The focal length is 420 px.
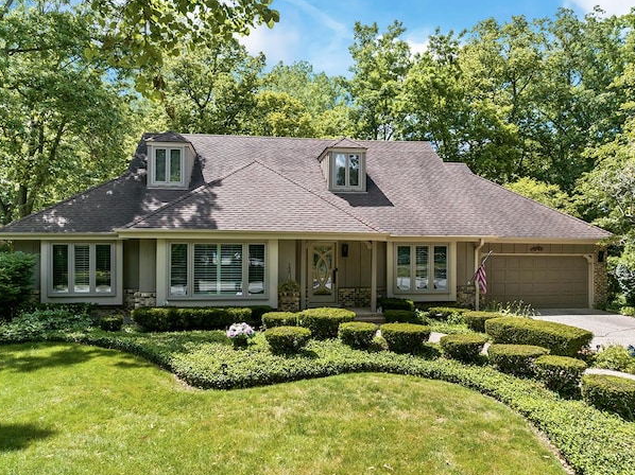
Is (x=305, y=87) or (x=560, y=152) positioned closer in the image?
(x=560, y=152)

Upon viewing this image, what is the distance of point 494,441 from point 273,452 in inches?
113

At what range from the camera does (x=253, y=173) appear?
568 inches

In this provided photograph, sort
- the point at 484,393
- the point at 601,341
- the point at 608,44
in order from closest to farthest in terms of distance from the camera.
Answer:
the point at 484,393 → the point at 601,341 → the point at 608,44

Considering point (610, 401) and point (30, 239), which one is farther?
point (30, 239)

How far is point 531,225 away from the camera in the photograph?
1560 cm

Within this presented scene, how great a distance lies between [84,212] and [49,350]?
18.8 feet

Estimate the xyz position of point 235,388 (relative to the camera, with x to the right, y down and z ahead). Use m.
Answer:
(-1.43, 2.62, 7.24)

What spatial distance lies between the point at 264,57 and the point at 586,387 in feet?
85.4

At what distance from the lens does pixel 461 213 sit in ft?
49.9

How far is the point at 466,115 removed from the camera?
24528mm

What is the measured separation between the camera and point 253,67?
88.9ft

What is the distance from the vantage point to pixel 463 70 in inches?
1080

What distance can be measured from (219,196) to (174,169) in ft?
9.41

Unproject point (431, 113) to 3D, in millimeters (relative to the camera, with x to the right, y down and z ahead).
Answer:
(6720, -7292, 24653)

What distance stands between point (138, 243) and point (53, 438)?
8.43m

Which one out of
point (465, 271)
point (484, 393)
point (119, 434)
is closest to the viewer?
point (119, 434)

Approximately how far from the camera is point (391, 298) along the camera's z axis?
1327 centimetres

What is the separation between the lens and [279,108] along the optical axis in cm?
2666

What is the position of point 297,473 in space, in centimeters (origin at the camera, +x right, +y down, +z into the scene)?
(-22, 265, 471)

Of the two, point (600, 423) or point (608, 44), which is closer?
point (600, 423)

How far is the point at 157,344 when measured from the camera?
9.10m

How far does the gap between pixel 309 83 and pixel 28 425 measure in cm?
4053
